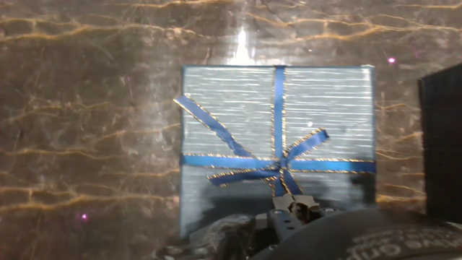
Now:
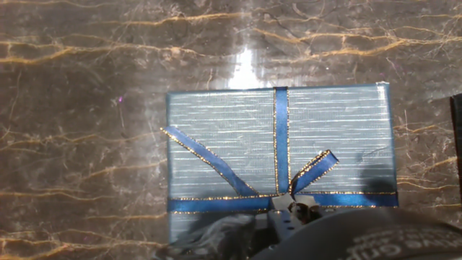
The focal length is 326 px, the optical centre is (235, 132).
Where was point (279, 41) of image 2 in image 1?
[268, 25]
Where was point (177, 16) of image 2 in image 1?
[180, 0]
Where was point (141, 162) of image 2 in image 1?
[147, 128]
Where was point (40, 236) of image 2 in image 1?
[60, 188]
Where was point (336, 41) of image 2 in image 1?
[319, 26]
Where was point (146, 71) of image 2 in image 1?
[152, 48]
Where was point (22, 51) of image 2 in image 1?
[45, 28]
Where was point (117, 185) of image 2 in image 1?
[126, 146]
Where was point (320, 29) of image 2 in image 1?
[305, 15]
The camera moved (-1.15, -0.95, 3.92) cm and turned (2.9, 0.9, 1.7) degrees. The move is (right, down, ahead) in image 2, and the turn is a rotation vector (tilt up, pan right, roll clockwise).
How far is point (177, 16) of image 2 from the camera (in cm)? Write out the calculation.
In image 1: (180, 0)
Lens distortion: small
With the camera's turn undone = (180, 0) rotated by (-2.9, -0.9, -1.7) degrees = (172, 20)
Shift in x = 172 − 177 = -5 px, too small to triangulate
Estimated depth ≈ 25.5 cm
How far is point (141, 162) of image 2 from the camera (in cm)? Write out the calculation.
In image 1: (147, 128)
Lens distortion: small
With the camera's turn undone = (147, 128) rotated by (-2.9, -0.9, -1.7) degrees = (142, 147)
Shift in y = 147 − 162 = -15 px
Pixels from centre = 147 − 132 = 15 px
Depth = (focal length × move down − pixels from centre × move ahead) / shift = (326 × (-0.95) − 15 × 3.92) / (-15) = (-309.7 − 58.8) / (-15) = -368.5 / (-15) = 24.6 cm
